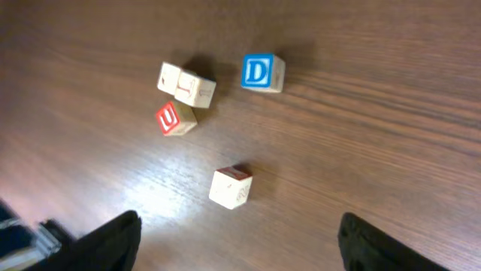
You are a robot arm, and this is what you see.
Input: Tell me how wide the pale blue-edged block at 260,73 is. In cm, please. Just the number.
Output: 4.0
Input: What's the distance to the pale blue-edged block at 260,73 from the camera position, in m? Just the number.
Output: 0.219
